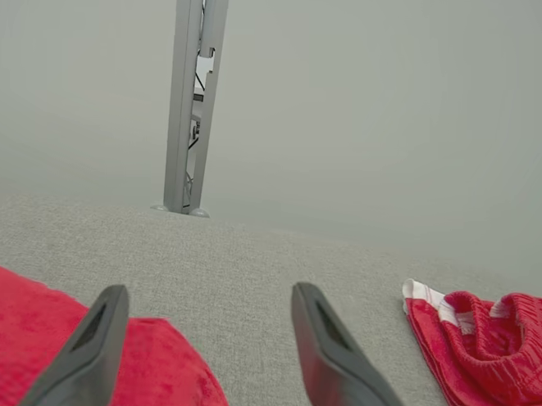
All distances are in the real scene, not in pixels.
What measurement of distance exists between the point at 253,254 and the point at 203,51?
1.293 feet

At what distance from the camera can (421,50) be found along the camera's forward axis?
0.648 m

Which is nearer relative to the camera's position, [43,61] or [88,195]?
[43,61]

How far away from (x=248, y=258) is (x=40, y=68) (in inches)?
19.56

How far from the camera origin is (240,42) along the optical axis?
0.631 meters

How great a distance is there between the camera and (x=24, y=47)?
23.50 inches

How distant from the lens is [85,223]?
13.60 inches

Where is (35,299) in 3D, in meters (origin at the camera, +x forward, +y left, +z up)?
(0.203, 0.129, -0.052)

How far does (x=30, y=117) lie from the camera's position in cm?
63.5

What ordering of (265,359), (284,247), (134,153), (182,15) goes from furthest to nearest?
(134,153), (182,15), (284,247), (265,359)

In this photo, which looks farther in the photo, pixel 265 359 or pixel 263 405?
pixel 265 359

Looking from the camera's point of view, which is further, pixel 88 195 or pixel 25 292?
pixel 88 195

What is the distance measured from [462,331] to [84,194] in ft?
2.012

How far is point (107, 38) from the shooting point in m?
0.604

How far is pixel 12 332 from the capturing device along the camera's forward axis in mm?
178

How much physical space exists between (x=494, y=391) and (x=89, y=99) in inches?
24.95

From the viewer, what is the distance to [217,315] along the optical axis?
0.262m

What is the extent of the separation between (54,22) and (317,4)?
1.243 ft

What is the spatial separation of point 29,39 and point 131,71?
6.25 inches

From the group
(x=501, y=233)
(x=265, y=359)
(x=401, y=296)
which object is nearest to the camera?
(x=265, y=359)

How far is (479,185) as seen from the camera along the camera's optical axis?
73.2cm

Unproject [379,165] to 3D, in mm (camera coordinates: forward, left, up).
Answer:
(712, -173, 58)

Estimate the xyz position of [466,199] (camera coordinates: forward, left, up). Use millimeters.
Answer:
(741, -322, 3)
